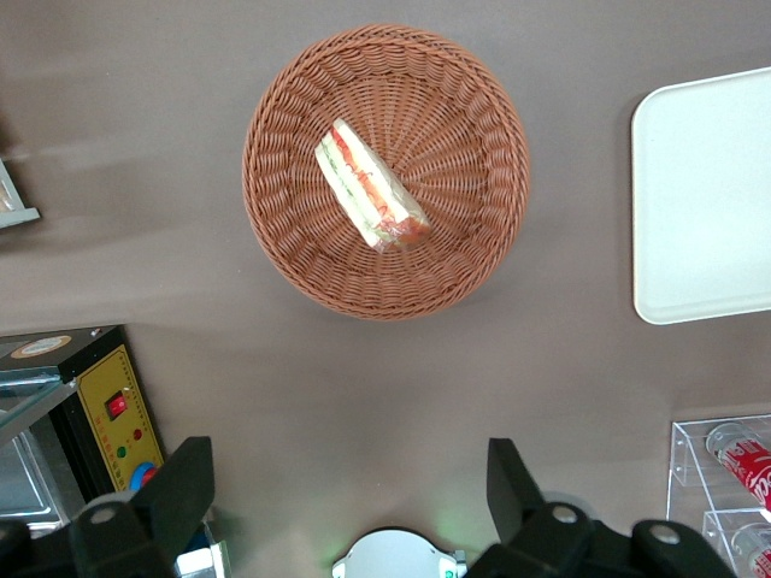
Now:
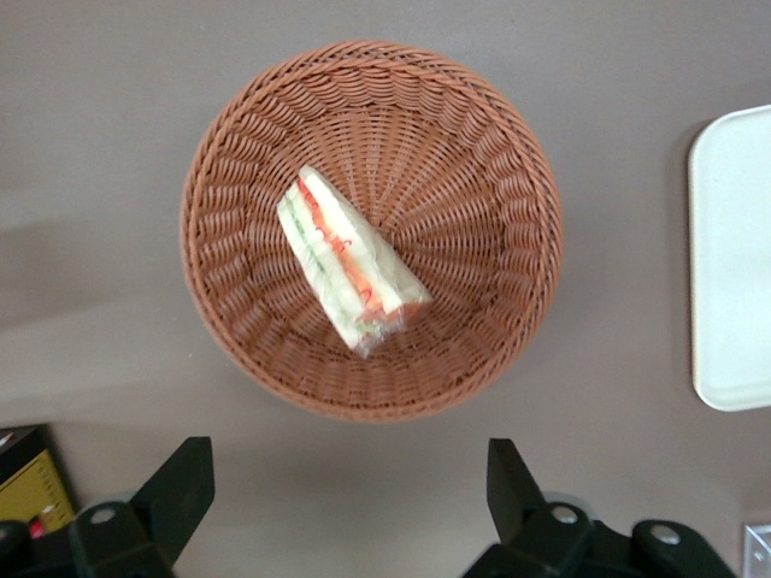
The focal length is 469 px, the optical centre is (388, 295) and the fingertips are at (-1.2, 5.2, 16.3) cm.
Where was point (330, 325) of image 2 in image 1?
[352, 243]
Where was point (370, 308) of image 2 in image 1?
[385, 218]
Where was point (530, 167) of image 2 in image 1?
[506, 123]
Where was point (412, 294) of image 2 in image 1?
[416, 214]
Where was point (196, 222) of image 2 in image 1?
[255, 159]
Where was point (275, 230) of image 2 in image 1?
[311, 170]
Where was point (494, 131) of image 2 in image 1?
[481, 96]
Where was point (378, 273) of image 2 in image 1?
[392, 196]
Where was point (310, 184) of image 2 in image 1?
[341, 132]
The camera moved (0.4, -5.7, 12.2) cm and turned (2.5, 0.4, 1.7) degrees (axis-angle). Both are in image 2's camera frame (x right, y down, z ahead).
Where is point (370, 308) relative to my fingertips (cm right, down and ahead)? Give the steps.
In image 1: (385, 218)
Lens distortion: small
Corrected for the turn = (385, 218) rotated by (-2.5, -0.4, -1.7) degrees = (380, 239)
Parallax in y = 239 - 308 = -69 px
Pixels from centre = 239 - 295 = -56 px
Depth = (focal length · move down - pixels from centre · move ahead) / parallax = (469 · (-5.7) - (-56) · 12.2) / (-69) = (-2673.3 - (-683.2)) / (-69) = -1990.1 / (-69) = 28.8 cm
Right of the camera = (x - centre x) · depth / focal length = (370 - 388) · 28.8 / 469 = -1.1 cm
Down from the camera = (y - centre y) · depth / focal length = (308 - 295) · 28.8 / 469 = 0.8 cm
Offset = (right, down, depth) - fingertips = (-1.1, 0.8, 28.8) - (-1.2, 5.2, 16.3) = (0.1, -4.4, 12.5) cm
Between the fingers? no
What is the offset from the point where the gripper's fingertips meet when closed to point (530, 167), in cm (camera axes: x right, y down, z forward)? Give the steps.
In image 1: (506, 123)
Lens distortion: small
Corrected for the turn = (506, 123) rotated by (-2.5, -0.4, -1.7) degrees = (496, 143)
Parallax in x = 496 - 530 = -34 px
Pixels from centre = 496 - 388 = 108 px
Depth = (focal length · move right - pixels from centre · move ahead) / parallax = (469 · 0.4 - 108 · 12.2) / (-34) = (187.6 - 1317.6) / (-34) = -1130 / (-34) = 33.2 cm
Right of the camera = (x - centre x) · depth / focal length = (530 - 388) · 33.2 / 469 = 10.1 cm
Down from the camera = (y - centre y) · depth / focal length = (167 - 295) · 33.2 / 469 = -9.1 cm
Offset = (right, down, depth) - fingertips = (10.1, -9.1, 33.2) - (-1.2, 5.2, 16.3) = (11.3, -14.3, 16.9) cm
Between the fingers? no
